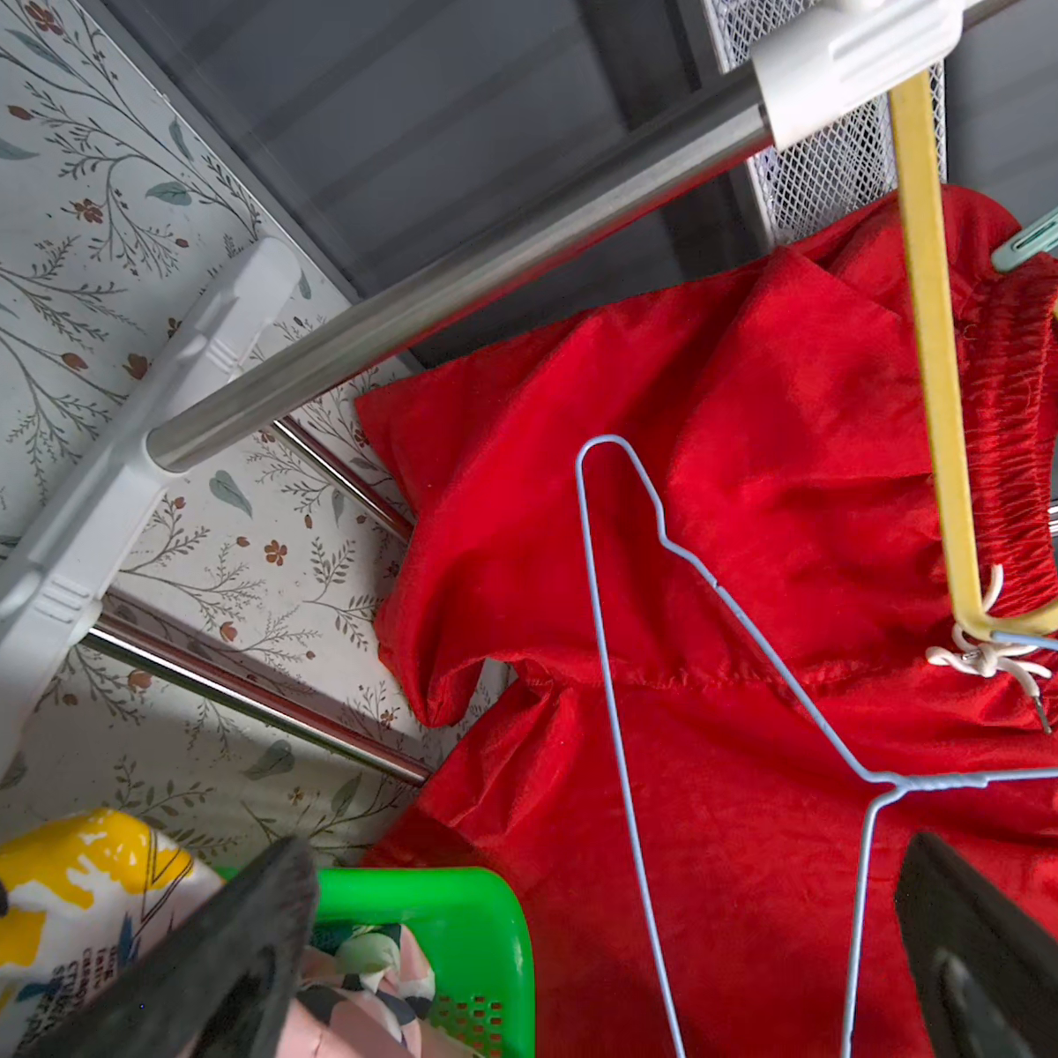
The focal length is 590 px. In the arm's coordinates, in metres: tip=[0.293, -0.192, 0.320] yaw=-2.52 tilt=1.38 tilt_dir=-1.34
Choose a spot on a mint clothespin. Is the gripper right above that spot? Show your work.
Mint clothespin: at (1055, 227)
Spot straight below the gripper: (35, 930)
Error right in the image ≈ 0.149 m
Error up in the image ≈ 0.291 m
Image right, in the arm's axes = (cos(yaw), sin(yaw)) = (cos(-2.52), sin(-2.52)) = (-0.813, -0.582)
Image up, in the arm's axes = (-sin(yaw), cos(yaw)) = (0.582, -0.813)
Move = error right * image right + error up * image up = 0.149 * (-0.813, -0.582) + 0.291 * (0.582, -0.813) = (0.048, -0.323) m
Goal = tip + move = (0.293, -0.192) + (0.048, -0.323) = (0.341, -0.515) m
Length of the move = sqrt(0.048^2 + (-0.323)^2) = 0.327 m
Lined up (within 0.02 m)? 0.327 >= 0.02, so no
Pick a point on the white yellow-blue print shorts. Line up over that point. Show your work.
White yellow-blue print shorts: at (59, 880)
Spot straight below the gripper: (35, 930)
Error right in the image ≈ 0.000 m
Error up in the image ≈ 0.011 m
Image right, in the arm's axes = (cos(yaw), sin(yaw)) = (cos(-2.52), sin(-2.52)) = (-0.813, -0.582)
Image up, in the arm's axes = (-sin(yaw), cos(yaw)) = (0.582, -0.813)
Move = error right * image right + error up * image up = 0.000 * (-0.813, -0.582) + 0.011 * (0.582, -0.813) = (0.006, -0.009) m
Goal = tip + move = (0.293, -0.192) + (0.006, -0.009) = (0.299, -0.201) m
Length of the move = sqrt(0.006^2 + (-0.009)^2) = 0.011 m
Lined up before moving (within 0.02 m)? 0.011 < 0.02, so yes
